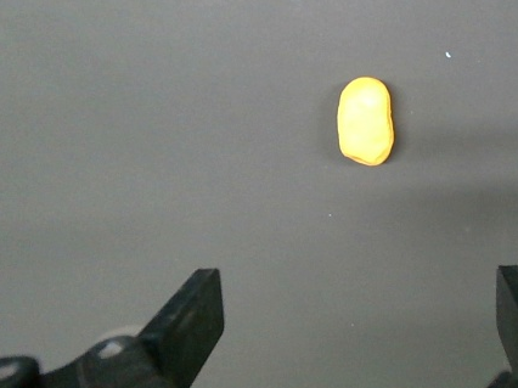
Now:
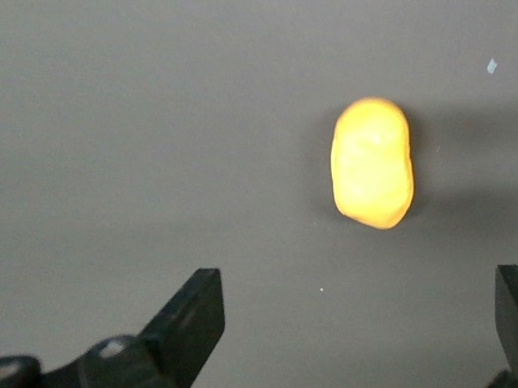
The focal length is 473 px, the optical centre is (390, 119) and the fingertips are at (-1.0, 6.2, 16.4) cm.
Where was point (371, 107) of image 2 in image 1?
[365, 82]
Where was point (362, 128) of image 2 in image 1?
[359, 96]
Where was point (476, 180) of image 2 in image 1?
[438, 134]
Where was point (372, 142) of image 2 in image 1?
[365, 106]
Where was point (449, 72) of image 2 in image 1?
[419, 59]
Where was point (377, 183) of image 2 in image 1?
[368, 132]
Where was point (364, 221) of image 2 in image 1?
[359, 160]
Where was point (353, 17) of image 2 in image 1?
[352, 21]
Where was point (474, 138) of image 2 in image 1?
[437, 104]
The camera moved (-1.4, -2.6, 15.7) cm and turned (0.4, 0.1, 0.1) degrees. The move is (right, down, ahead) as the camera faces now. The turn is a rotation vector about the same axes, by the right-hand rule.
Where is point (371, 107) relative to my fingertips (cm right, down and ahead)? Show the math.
Same point in image 1: (365, 82)
Lens distortion: small
Without the rotation = (365, 82) rotated by (-0.4, -0.1, -0.1) degrees = (364, 85)
Disparity in y = 85 - 107 = -22 px
Pixels from centre = 85 - 119 = -34 px
Depth = (focal length * move down - pixels from centre * move ahead) / disparity = (473 * (-2.6) - (-34) * 15.7) / (-22) = (-1229.8 - (-533.8)) / (-22) = -696 / (-22) = 31.6 cm
Right of the camera = (x - centre x) * depth / focal length = (371 - 390) * 31.6 / 473 = -1.3 cm
Down from the camera = (y - centre y) * depth / focal length = (107 - 119) * 31.6 / 473 = -0.8 cm
From the fingertips = (right, down, depth) - fingertips = (-1.3, -0.8, 31.6) - (-1.0, 6.2, 16.4) = (-0.3, -7.0, 15.2) cm
Would closing now pinch that exact spot? no
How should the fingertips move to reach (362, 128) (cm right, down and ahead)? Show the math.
Same point in image 1: (359, 96)
Lens distortion: small
Without the rotation = (359, 96) rotated by (-0.4, -0.1, -0.1) degrees = (358, 99)
Disparity in y = 99 - 128 = -29 px
Pixels from centre = 99 - 119 = -20 px
Depth = (focal length * move down - pixels from centre * move ahead) / disparity = (473 * (-2.6) - (-20) * 15.7) / (-29) = (-1229.8 - (-314)) / (-29) = -915.8 / (-29) = 31.6 cm
Right of the camera = (x - centre x) * depth / focal length = (362 - 390) * 31.6 / 473 = -1.9 cm
Down from the camera = (y - centre y) * depth / focal length = (128 - 119) * 31.6 / 473 = 0.6 cm
From the fingertips = (right, down, depth) - fingertips = (-1.9, 0.6, 31.6) - (-1.0, 6.2, 16.4) = (-0.9, -5.6, 15.2) cm
Would closing now pinch that exact spot? no
